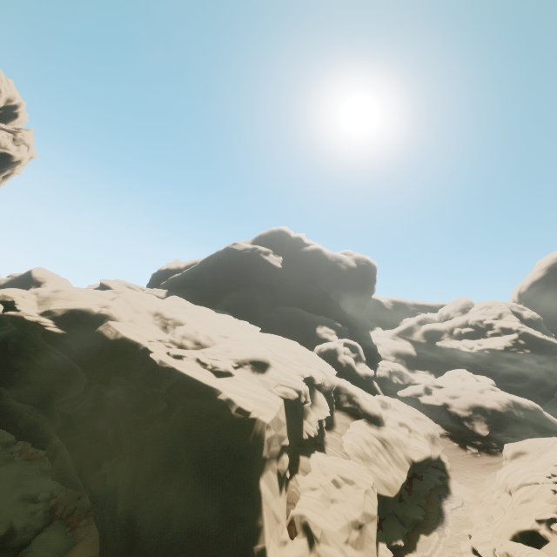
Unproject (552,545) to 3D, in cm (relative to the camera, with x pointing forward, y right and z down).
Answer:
(1511, 1485, 1447)

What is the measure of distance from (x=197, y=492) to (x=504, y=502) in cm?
2212

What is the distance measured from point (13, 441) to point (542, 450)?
1890 inches

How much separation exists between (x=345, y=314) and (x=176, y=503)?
53.0m

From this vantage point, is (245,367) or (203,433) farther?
(245,367)

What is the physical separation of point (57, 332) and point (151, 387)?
7533 mm

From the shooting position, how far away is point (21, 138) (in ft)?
170

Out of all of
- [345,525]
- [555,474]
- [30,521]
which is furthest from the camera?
[555,474]

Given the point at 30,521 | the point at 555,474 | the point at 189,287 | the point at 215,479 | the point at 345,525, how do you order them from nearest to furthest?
1. the point at 215,479
2. the point at 345,525
3. the point at 30,521
4. the point at 555,474
5. the point at 189,287

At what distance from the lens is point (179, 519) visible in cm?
1191

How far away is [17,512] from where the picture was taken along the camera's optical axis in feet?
58.7

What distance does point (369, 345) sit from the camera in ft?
178

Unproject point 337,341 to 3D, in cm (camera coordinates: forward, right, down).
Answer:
(4338, 915, 983)

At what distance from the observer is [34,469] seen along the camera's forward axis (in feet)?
73.1

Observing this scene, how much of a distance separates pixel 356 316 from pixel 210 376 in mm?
51133

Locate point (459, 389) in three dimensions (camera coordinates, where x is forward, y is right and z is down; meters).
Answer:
(43.12, 28.10, 17.18)

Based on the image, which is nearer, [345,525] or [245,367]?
[345,525]

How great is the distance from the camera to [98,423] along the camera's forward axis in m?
16.5

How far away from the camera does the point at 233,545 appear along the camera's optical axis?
1182 cm

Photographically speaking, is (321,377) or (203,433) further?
(321,377)

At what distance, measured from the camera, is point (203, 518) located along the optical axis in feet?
39.8

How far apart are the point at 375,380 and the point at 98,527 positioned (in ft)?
114

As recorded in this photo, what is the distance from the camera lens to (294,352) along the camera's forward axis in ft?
87.7
